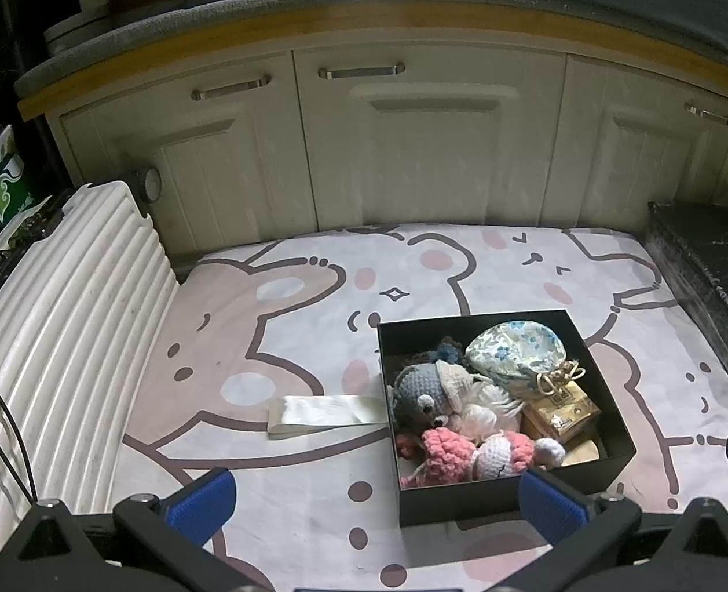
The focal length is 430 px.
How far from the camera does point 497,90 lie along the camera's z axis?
50.4 cm

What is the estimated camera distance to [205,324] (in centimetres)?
53.2

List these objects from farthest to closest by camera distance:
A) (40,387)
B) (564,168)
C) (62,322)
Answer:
1. (564,168)
2. (62,322)
3. (40,387)

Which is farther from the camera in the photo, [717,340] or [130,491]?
[717,340]

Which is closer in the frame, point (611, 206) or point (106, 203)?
point (106, 203)

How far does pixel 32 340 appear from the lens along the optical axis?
0.30 m

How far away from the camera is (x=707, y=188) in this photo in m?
0.57

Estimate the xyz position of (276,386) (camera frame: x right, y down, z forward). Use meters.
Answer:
(-0.092, 0.093, 0.441)

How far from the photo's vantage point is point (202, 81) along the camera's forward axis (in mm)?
481

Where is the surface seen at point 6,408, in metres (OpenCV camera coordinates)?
(-0.280, 0.071, 0.243)

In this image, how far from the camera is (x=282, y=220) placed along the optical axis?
0.64 m

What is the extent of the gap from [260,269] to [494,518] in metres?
0.44

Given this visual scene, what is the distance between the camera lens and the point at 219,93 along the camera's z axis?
19.43 inches

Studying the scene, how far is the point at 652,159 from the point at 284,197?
570 mm

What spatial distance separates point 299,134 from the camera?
1.800 ft

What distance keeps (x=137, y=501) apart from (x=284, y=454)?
312 mm

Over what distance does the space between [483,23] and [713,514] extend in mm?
517

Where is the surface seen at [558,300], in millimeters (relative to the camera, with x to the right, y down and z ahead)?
(249, -1, 521)

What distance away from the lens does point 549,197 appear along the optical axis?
0.61 m

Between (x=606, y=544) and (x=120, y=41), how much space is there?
1.968 ft

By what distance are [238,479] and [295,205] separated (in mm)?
397

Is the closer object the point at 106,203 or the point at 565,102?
the point at 106,203

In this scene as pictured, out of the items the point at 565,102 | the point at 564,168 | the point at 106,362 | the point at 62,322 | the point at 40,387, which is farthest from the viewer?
the point at 564,168
